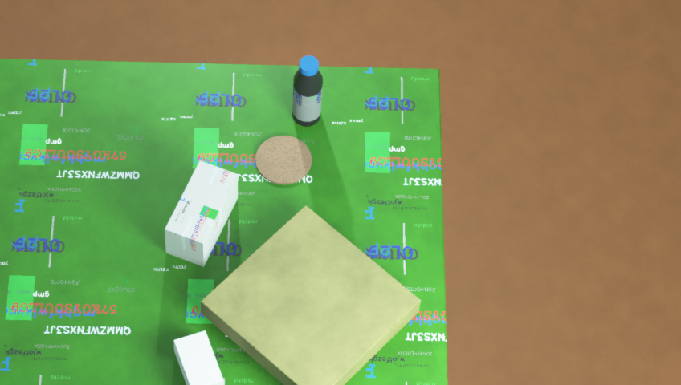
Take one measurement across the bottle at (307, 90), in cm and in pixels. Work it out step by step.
Real span ≈ 4.4 cm
Opposite edges: (293, 90), (321, 91)
Span in pixels = √((321 - 293)² + (91 - 90)²) = 28 px
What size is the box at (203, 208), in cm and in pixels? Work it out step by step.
Real span ≈ 15.2 cm
Opposite edges: (179, 257), (223, 169)
Span in pixels = √((223 - 179)² + (257 - 169)²) = 98 px
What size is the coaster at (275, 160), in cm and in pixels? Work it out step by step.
Real span ≈ 8.8 cm
Opposite edges: (255, 160), (311, 160)
Span in pixels = 311 - 255 = 56 px
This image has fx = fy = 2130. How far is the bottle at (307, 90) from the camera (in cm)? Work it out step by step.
Depth = focal length · real span / span in pixels = 2130 · 4.4 / 28 = 334.7 cm
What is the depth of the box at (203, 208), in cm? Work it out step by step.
Depth = focal length · real span / span in pixels = 2130 · 15.2 / 98 = 330.4 cm
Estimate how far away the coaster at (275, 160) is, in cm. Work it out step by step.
Depth = focal length · real span / span in pixels = 2130 · 8.8 / 56 = 334.7 cm
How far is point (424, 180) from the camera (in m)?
3.376
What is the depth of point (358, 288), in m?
3.228
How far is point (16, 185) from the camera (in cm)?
334.2
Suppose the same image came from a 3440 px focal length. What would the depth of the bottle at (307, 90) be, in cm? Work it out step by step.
Depth = focal length · real span / span in pixels = 3440 · 4.4 / 28 = 540.6 cm
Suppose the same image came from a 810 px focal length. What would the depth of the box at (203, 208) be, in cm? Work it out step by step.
Depth = focal length · real span / span in pixels = 810 · 15.2 / 98 = 125.6 cm
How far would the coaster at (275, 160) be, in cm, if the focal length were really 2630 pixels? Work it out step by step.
Depth = focal length · real span / span in pixels = 2630 · 8.8 / 56 = 413.3 cm
